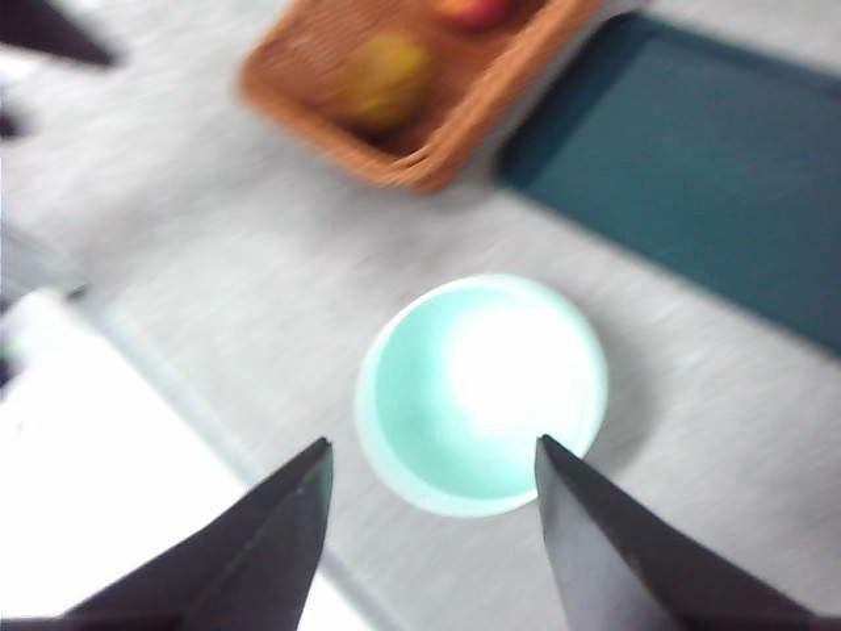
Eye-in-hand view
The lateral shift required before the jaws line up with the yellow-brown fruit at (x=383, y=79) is 1.3 in to the left.
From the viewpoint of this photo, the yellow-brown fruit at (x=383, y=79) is 15.5 in away.
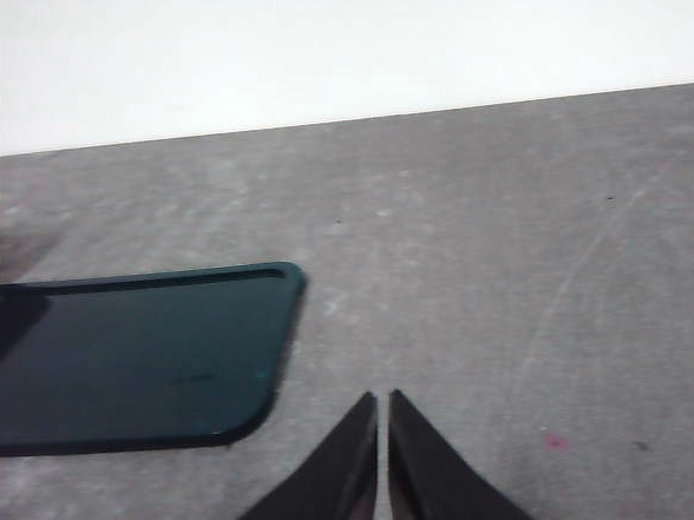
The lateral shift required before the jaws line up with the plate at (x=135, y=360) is 5.9 in to the left.
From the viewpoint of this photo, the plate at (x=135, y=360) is 12.9 in away.
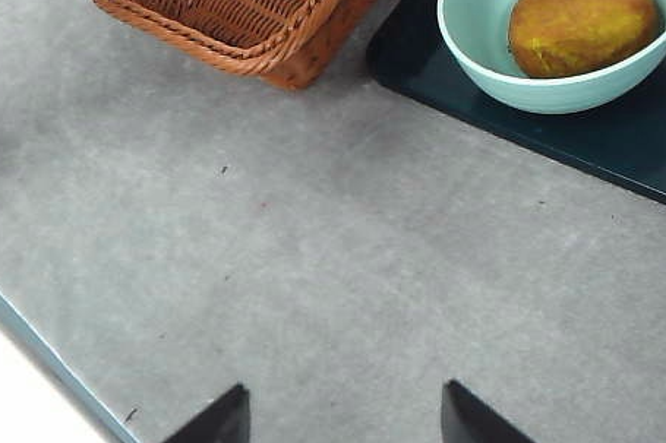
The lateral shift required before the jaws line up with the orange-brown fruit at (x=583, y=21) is 4.5 in to the right.
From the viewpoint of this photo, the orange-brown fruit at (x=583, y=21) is 12.6 in away.
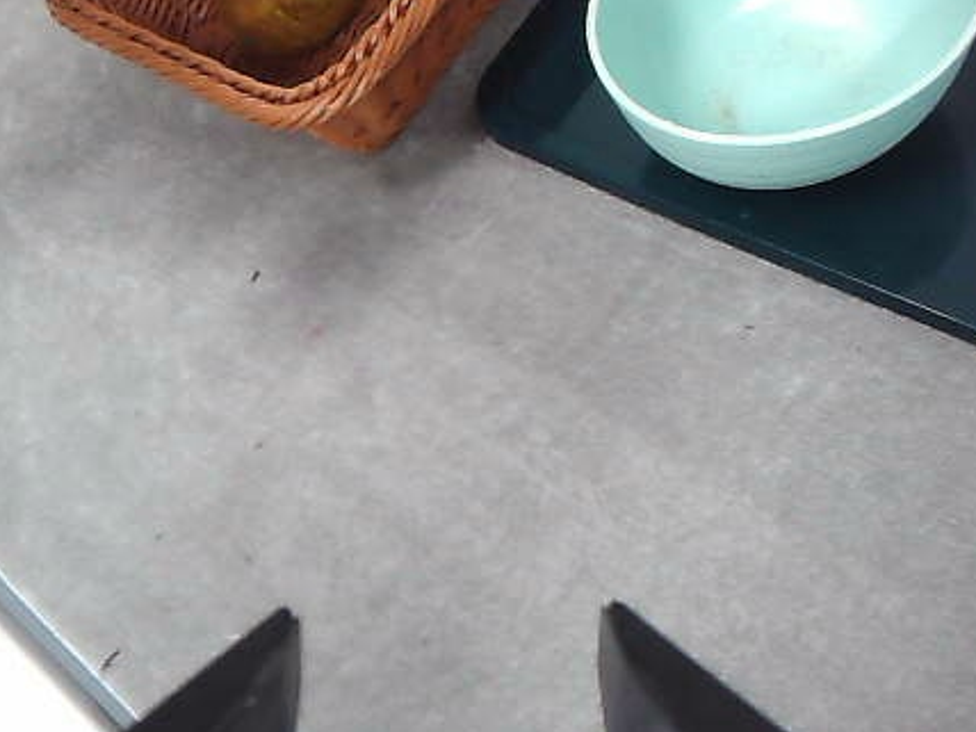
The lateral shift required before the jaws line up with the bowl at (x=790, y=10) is 4.9 in to the right.
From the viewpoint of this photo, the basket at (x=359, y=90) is 14.3 in away.
